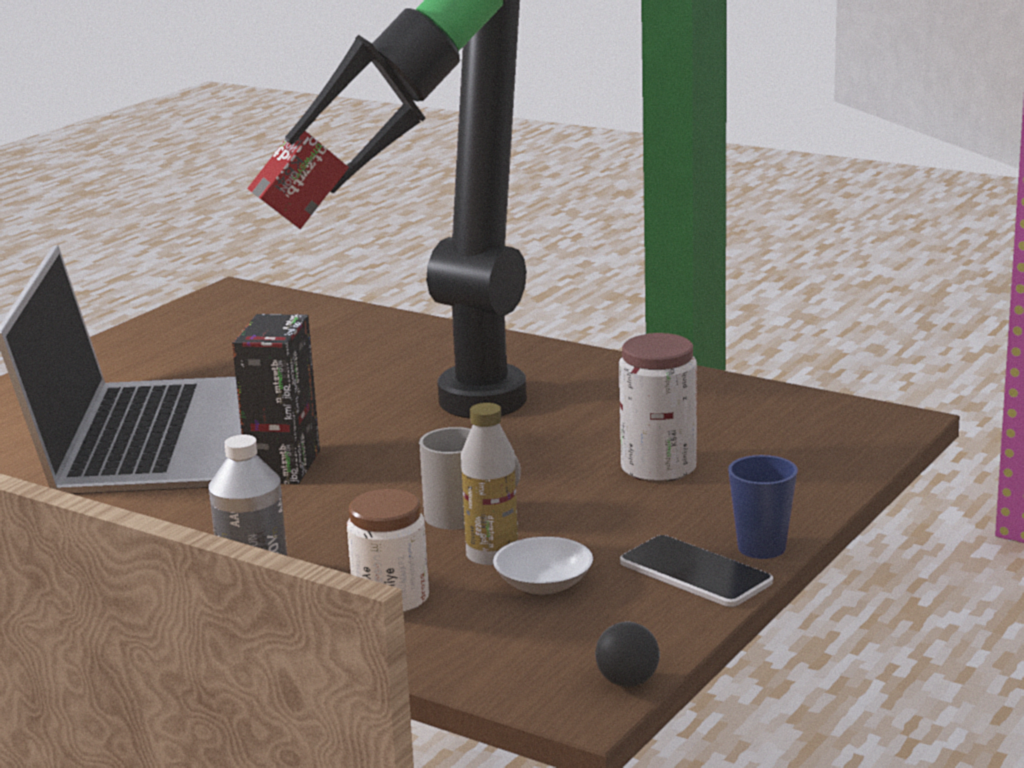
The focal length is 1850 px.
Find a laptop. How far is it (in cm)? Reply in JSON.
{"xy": [100, 415], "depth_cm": 222.4}
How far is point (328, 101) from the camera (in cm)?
185.5
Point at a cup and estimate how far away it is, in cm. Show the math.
Location: (762, 503)
Edges: (750, 556), (764, 455)
Apparent span = sqrt((764 - 750)**2 + (556 - 455)**2) = 102 px
Real span ~ 10.3 cm
Distance from the camera = focal length * real span / apparent span = 1850 * 10.3 / 102 = 186.8 cm
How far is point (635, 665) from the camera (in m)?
1.60
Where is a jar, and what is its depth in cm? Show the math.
Location: (658, 407)
Edges: (657, 333), (658, 482)
Apparent span = sqrt((658 - 657)**2 + (482 - 333)**2) = 149 px
Real span ~ 16.2 cm
Distance from the camera = focal length * real span / apparent span = 1850 * 16.2 / 149 = 201.1 cm
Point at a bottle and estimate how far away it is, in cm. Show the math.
Location: (488, 486)
Edges: (485, 403), (492, 564)
Apparent span = sqrt((492 - 485)**2 + (564 - 403)**2) = 161 px
Real span ~ 16.5 cm
Distance from the camera = focal length * real span / apparent span = 1850 * 16.5 / 161 = 189.6 cm
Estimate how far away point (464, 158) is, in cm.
213.3
